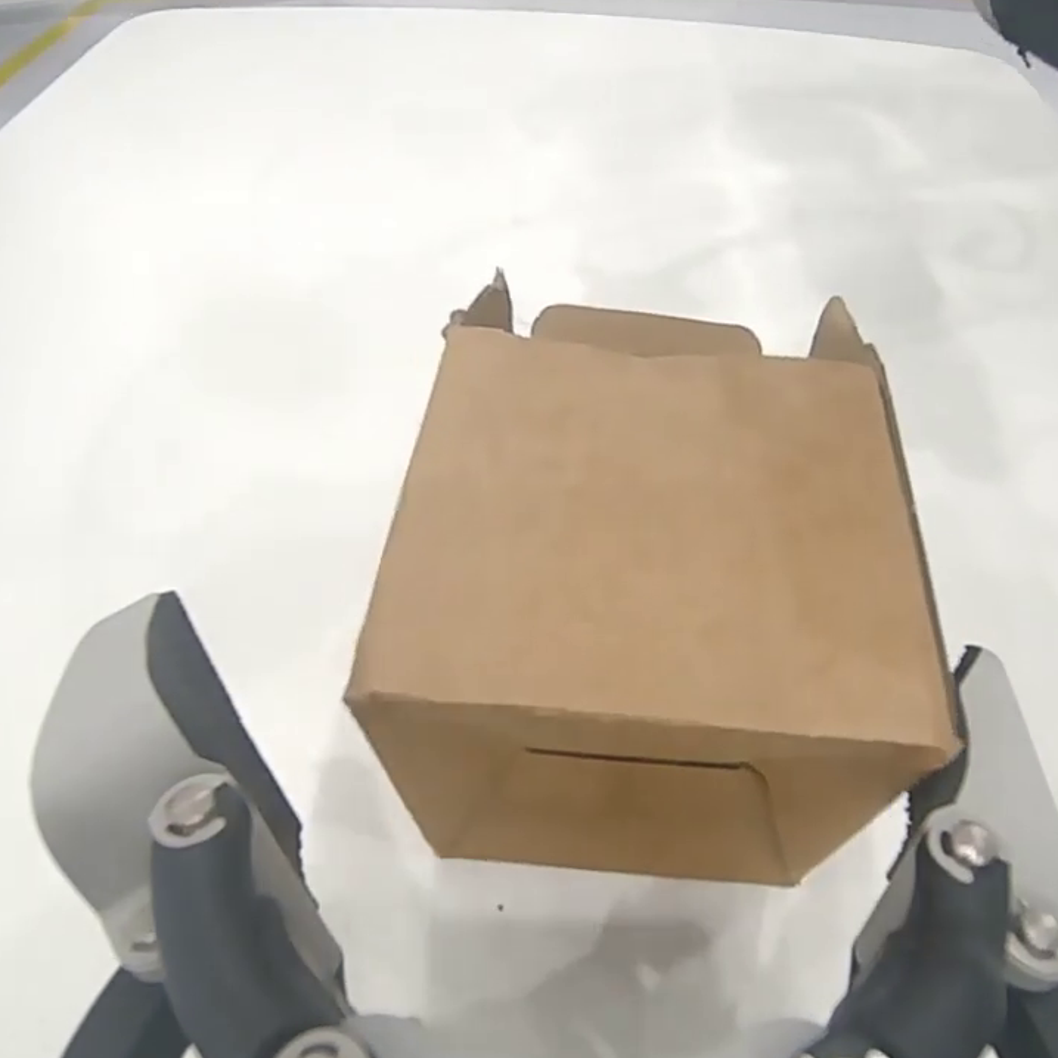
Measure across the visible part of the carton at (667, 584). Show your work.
Real size ~ 7.9 cm
Opposite edges: (379, 565), (934, 602)
Apparent size = sqrt((934 - 379)**2 + (602 - 565)**2) = 556 px
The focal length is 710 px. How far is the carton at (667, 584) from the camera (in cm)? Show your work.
Distance = focal length * real size / apparent size = 710 * 7.9 / 556 = 10.1 cm
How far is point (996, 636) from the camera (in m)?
0.194
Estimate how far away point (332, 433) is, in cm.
23.0
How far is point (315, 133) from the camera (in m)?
0.346
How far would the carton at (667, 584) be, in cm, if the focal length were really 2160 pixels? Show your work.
Distance = focal length * real size / apparent size = 2160 * 7.9 / 556 = 30.7 cm
